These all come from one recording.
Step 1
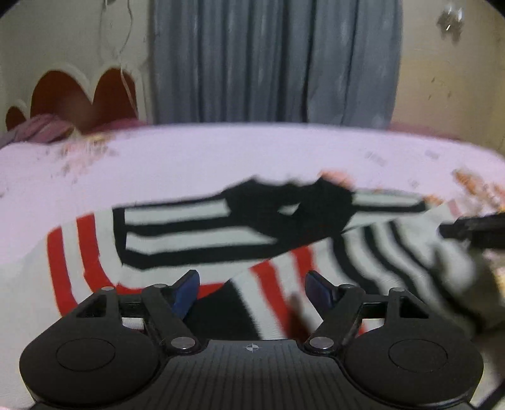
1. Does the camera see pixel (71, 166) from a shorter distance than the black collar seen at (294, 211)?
Nope.
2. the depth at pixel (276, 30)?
Approximately 108.7 cm.
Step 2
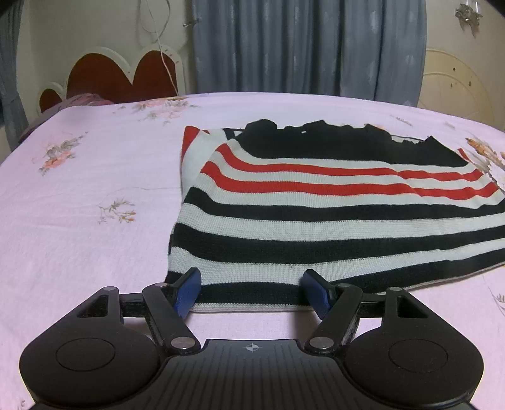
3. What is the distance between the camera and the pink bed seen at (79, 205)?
Approximately 22.1 cm.
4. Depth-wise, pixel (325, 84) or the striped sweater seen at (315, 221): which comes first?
The striped sweater seen at (315, 221).
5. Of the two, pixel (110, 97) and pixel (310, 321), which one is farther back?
Pixel (110, 97).
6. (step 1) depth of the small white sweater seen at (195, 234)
Approximately 21.7 cm.
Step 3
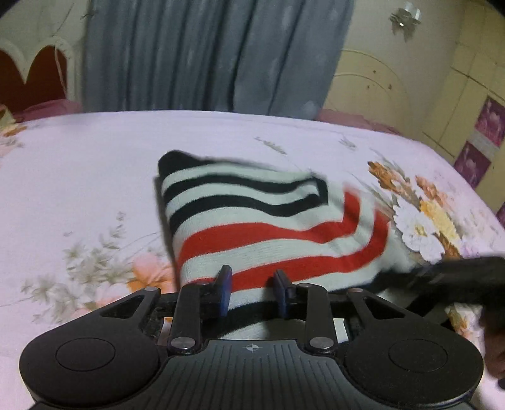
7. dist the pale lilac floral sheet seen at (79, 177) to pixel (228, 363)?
Approximately 29.7 cm.
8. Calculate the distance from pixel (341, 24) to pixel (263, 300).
Approximately 173.5 cm.
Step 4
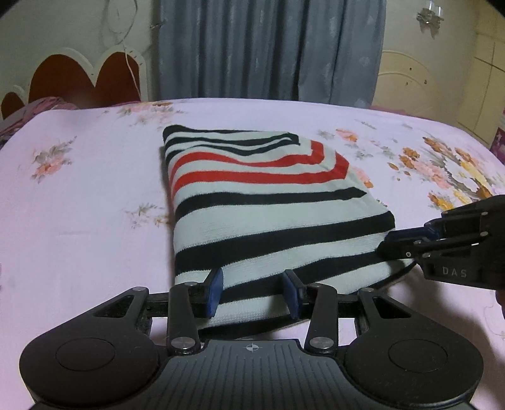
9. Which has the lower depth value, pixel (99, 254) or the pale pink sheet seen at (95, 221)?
Pixel (99, 254).
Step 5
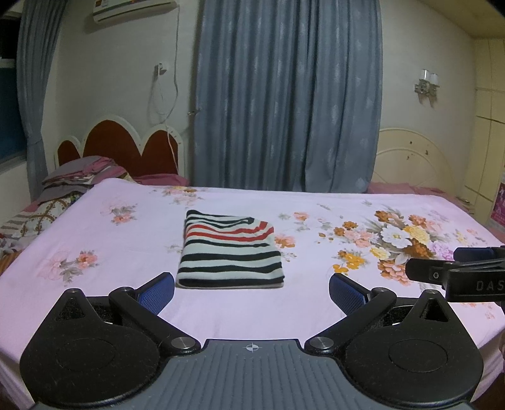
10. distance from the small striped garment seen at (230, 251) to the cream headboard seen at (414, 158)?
Approximately 242.2 cm.
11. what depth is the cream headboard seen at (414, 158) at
Approximately 204.4 cm.
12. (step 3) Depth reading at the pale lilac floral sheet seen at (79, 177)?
Approximately 23.9 cm.
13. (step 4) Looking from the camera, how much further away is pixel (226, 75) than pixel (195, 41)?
Approximately 19.2 cm.
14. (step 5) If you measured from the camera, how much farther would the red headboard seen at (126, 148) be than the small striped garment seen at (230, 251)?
Approximately 127.4 cm.
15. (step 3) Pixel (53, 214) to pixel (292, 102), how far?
Approximately 147.7 cm.
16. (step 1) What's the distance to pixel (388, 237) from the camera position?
Approximately 21.8 cm.
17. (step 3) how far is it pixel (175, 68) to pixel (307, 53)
Approximately 81.9 cm.
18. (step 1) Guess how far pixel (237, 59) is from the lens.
Approximately 118.7 cm.
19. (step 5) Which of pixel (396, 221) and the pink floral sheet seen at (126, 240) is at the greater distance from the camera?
Pixel (396, 221).
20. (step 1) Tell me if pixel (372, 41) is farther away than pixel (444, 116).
Nope.
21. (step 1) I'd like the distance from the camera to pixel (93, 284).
Approximately 15.9 cm.
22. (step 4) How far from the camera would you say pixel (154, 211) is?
Approximately 24.4 cm.
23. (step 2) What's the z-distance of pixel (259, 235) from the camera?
Approximately 18.0 cm.
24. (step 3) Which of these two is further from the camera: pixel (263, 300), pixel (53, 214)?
Pixel (53, 214).
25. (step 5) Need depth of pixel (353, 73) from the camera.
Approximately 158.9 cm.
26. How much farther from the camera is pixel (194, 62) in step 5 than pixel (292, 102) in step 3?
27.3 cm.
